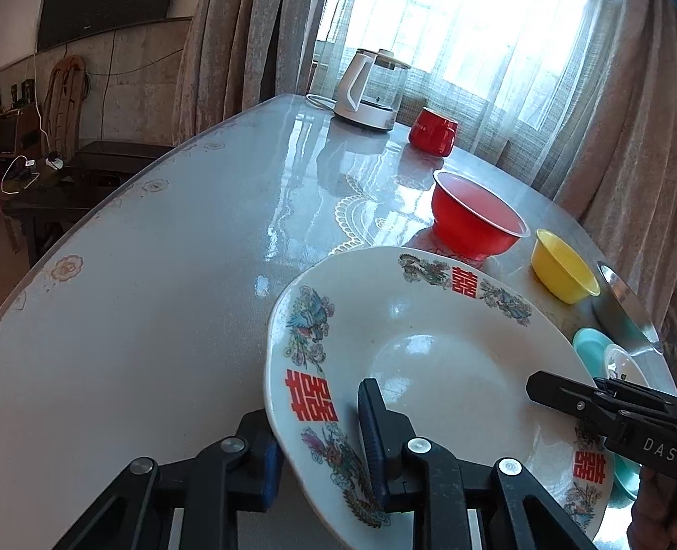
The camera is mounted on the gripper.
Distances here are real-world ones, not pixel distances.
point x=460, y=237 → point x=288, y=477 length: 25 cm
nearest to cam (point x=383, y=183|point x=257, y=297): point x=257, y=297
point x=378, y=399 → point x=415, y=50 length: 116 cm
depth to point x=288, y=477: 11 cm
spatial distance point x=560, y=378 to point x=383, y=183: 30 cm
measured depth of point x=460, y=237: 27 cm
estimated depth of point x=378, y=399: 10 cm
